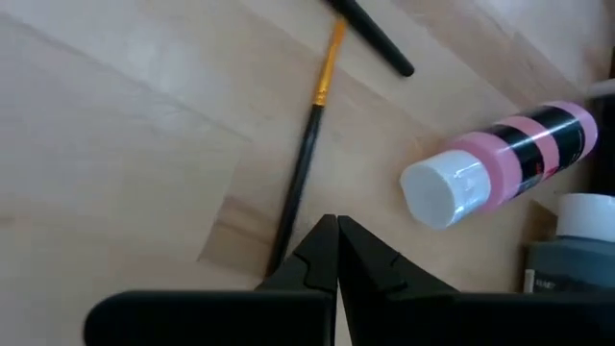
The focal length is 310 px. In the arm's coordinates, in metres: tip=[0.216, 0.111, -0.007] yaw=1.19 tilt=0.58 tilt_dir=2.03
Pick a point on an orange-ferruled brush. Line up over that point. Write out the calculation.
Orange-ferruled brush: pixel (307, 158)
Spot straight below the gripper: (322, 224)
Error right in the image ≈ -0.008 m
Error up in the image ≈ 0.025 m
Image right, in the arm's axes = (cos(yaw), sin(yaw)) = (cos(1.19), sin(1.19)) = (0.372, 0.928)
Image up, in the arm's axes = (-sin(yaw), cos(yaw)) = (-0.928, 0.372)
Move = error right * image right + error up * image up = -0.008 * (0.372, 0.928) + 0.025 * (-0.928, 0.372) = (-0.026, 0.002) m
Goal = tip + move = (0.216, 0.111) + (-0.026, 0.002) = (0.190, 0.113) m
Distance to move = sqrt((-0.026)^2 + 0.002^2) = 0.026 m
Lined up to begin with (within 0.02 m)? 0.026 >= 0.02, so no
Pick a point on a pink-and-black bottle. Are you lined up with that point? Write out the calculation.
Pink-and-black bottle: pixel (500, 164)
Spot straight below the gripper: (322, 224)
Error right in the image ≈ 0.061 m
Error up in the image ≈ 0.023 m
Image right, in the arm's axes = (cos(yaw), sin(yaw)) = (cos(1.19), sin(1.19)) = (0.372, 0.928)
Image up, in the arm's axes = (-sin(yaw), cos(yaw)) = (-0.928, 0.372)
Move = error right * image right + error up * image up = 0.061 * (0.372, 0.928) + 0.023 * (-0.928, 0.372) = (0.001, 0.065) m
Goal = tip + move = (0.216, 0.111) + (0.001, 0.065) = (0.217, 0.176) m
Distance to move = sqrt(0.001^2 + 0.065^2) = 0.065 m
Lined up (within 0.02 m)? 0.065 >= 0.02, so no
